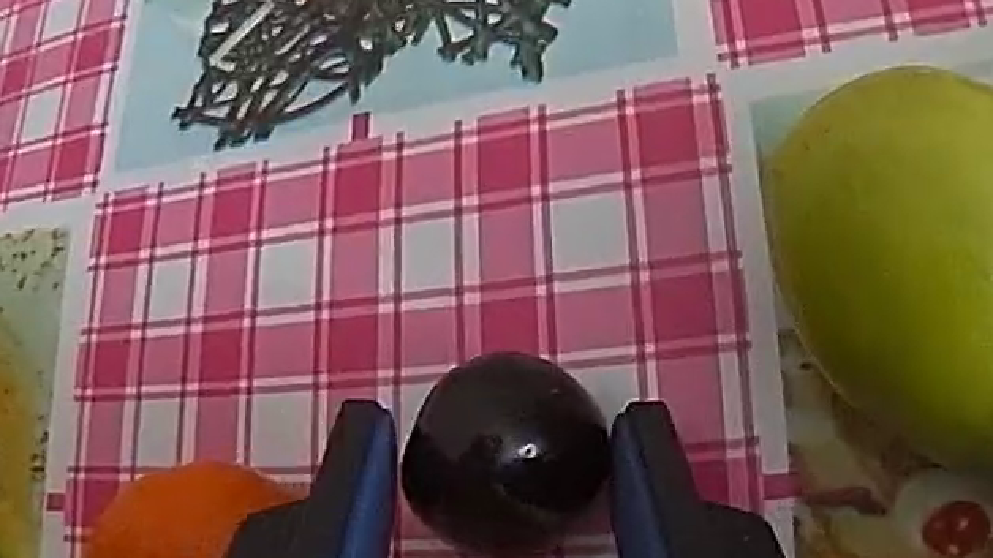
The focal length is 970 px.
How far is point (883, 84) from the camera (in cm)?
10.3
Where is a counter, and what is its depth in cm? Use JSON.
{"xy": [413, 229], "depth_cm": 15.5}
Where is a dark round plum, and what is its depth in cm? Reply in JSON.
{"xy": [508, 470], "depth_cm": 11.3}
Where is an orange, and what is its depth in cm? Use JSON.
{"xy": [168, 546], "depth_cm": 11.5}
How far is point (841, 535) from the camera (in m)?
0.114
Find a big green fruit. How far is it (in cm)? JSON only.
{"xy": [951, 269], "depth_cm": 9.1}
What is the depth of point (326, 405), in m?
0.149
